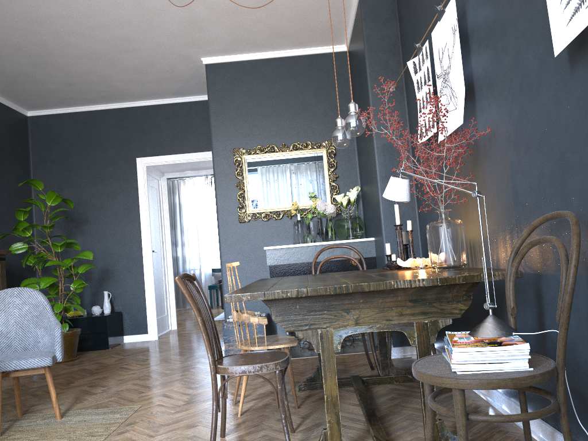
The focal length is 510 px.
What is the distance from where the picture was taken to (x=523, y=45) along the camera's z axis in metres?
2.02

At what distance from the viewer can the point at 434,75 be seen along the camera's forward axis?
3.28 meters

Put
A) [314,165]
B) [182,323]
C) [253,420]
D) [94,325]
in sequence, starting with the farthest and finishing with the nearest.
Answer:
[182,323] > [94,325] > [314,165] > [253,420]

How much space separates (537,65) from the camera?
1920mm

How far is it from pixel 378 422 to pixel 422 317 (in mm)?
606

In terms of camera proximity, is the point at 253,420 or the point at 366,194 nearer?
the point at 253,420

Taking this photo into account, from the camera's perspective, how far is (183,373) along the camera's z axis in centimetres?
410

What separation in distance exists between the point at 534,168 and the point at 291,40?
3577 millimetres

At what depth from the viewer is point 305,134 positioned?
17.2ft

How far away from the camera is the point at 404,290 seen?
2068 mm

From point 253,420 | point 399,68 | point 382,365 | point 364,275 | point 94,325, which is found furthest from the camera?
point 94,325

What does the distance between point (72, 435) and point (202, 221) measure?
8.32m

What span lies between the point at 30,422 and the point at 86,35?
3289 millimetres

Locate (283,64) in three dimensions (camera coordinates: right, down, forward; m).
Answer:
(-0.11, -1.71, 5.30)

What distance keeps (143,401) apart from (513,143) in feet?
8.84

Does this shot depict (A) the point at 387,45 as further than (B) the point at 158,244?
No

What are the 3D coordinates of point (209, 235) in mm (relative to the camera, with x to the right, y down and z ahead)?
(-1801, 152, 10898)

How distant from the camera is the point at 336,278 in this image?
8.38 ft

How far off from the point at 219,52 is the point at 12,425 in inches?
149

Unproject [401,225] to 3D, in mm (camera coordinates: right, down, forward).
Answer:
(679, -21, 3226)

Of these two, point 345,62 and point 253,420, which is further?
point 345,62

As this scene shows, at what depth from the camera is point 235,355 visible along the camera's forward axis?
2.47m

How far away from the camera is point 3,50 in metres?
4.73
